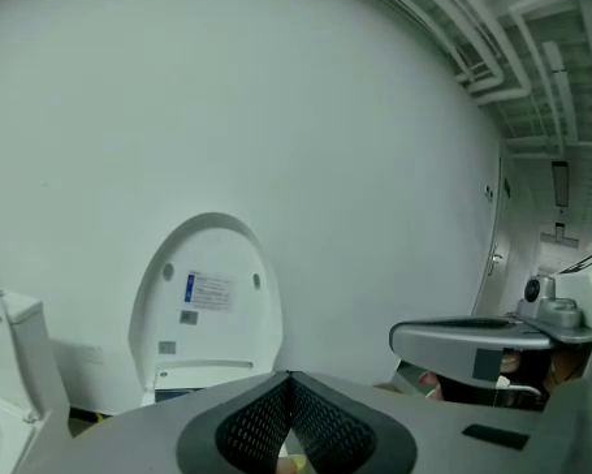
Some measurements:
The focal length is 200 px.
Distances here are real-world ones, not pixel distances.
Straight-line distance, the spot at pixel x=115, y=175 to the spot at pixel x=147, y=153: 13cm.
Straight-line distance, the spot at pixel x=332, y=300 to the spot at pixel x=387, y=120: 89cm.
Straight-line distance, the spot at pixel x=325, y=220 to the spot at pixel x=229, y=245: 38cm.
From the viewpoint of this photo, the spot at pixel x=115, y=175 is 49cm away.
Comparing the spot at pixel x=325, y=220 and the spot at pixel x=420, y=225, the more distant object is the spot at pixel x=420, y=225.
